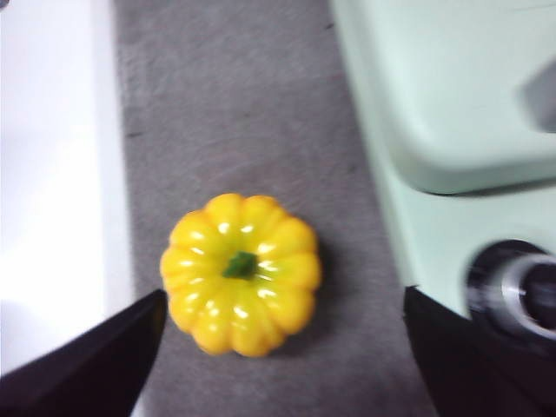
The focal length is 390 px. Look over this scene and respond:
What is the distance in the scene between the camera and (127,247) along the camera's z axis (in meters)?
0.236

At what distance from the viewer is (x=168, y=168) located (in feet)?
0.820

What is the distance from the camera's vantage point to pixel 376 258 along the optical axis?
233 mm

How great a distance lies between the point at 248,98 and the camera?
0.862ft

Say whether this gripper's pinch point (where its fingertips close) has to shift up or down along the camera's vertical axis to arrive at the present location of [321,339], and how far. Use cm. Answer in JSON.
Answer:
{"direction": "down", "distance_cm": 4.5}

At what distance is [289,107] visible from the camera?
0.855ft

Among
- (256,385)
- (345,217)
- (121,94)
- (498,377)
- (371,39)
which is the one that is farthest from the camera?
(121,94)

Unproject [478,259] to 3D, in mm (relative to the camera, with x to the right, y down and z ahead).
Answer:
(86, 23, 174)

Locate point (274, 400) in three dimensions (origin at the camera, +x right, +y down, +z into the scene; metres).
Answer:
(-0.005, 0.105, 0.212)

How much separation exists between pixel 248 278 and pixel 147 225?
0.092 meters

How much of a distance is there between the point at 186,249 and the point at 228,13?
0.615ft

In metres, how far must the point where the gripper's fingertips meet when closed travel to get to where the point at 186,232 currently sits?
0.080

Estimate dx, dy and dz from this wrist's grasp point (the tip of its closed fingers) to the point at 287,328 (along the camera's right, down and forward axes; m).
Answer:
(0.000, 0.026, 0.055)

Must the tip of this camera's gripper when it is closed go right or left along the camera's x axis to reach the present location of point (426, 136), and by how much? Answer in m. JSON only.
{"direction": "right", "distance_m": 0.058}

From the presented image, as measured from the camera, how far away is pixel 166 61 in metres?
0.272

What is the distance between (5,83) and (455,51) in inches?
11.16

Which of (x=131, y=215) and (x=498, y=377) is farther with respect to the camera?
(x=131, y=215)

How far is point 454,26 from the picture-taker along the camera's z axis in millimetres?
175

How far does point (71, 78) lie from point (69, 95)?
0.013 meters

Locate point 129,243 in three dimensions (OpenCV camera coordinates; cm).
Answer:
(-9.4, 2.2, 23.7)

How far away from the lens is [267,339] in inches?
6.87

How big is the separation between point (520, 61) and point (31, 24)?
314 mm

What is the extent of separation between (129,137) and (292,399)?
0.188m

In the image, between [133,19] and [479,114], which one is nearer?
[479,114]

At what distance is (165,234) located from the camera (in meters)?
0.238

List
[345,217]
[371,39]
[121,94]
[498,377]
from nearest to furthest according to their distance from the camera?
1. [498,377]
2. [371,39]
3. [345,217]
4. [121,94]

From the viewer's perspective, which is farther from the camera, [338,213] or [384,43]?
[338,213]
